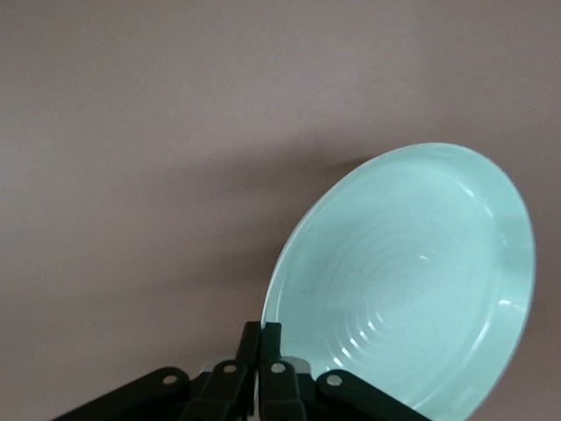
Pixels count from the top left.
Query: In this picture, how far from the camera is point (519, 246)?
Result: It's roughly 195 mm from the lens.
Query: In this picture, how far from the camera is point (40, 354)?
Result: It's roughly 322 mm from the lens.
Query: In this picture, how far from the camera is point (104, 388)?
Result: It's roughly 329 mm from the lens.
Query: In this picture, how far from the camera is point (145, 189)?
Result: It's roughly 275 mm from the lens.
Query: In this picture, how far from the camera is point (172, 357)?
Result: It's roughly 316 mm from the lens.
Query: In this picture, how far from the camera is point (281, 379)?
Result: It's roughly 111 mm from the lens.
